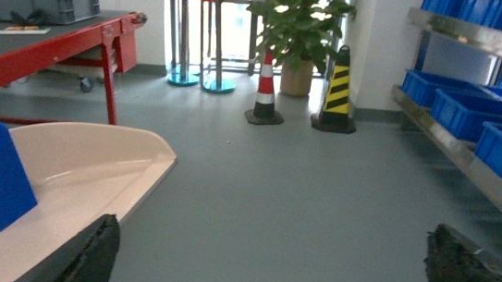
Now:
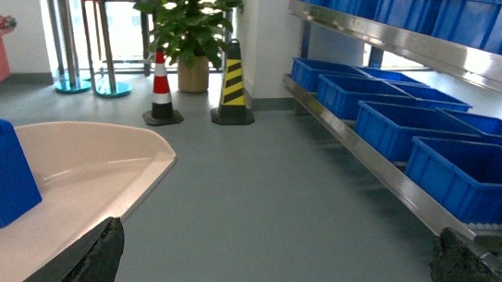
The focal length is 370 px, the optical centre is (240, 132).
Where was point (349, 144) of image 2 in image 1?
[466, 167]
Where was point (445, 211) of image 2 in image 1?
out of view
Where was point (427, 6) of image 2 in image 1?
out of view
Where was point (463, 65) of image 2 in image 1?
out of view
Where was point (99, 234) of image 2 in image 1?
on the gripper
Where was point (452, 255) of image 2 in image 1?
on the gripper
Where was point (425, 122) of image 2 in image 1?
out of view
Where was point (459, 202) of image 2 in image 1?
out of view
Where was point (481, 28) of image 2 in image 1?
out of view
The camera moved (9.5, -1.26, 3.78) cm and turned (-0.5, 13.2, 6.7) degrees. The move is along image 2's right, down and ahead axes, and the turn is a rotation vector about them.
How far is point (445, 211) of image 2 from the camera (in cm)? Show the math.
In image 1: out of view, so can't triangulate
Estimated depth ≈ 131.8 cm
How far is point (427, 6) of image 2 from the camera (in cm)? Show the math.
In image 1: out of view, so can't triangulate
Estimated depth ≈ 139.5 cm
